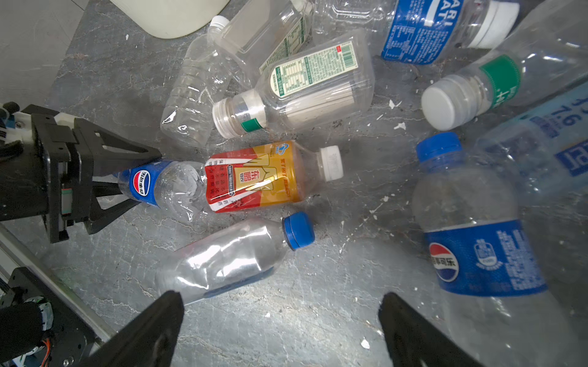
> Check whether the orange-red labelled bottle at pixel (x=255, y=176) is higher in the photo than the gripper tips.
Yes.
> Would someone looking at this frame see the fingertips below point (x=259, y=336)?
No.
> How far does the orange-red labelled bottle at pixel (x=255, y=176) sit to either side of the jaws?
For the orange-red labelled bottle at pixel (x=255, y=176): 0.9 in left.
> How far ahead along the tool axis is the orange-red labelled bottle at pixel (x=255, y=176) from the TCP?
Around 4.2 in to go.
